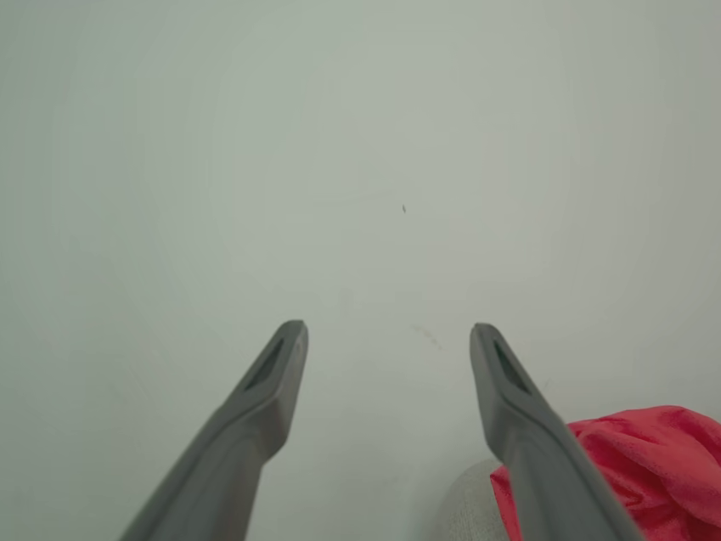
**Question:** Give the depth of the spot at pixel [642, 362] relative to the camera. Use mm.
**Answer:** 516 millimetres

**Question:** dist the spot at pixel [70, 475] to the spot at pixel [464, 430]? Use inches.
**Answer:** 23 inches

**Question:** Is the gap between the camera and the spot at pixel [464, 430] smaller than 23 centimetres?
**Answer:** nope

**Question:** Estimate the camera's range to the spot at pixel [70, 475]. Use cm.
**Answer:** 60 centimetres

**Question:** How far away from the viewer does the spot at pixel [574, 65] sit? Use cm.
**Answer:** 46 centimetres

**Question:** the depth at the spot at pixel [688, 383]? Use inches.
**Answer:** 20 inches

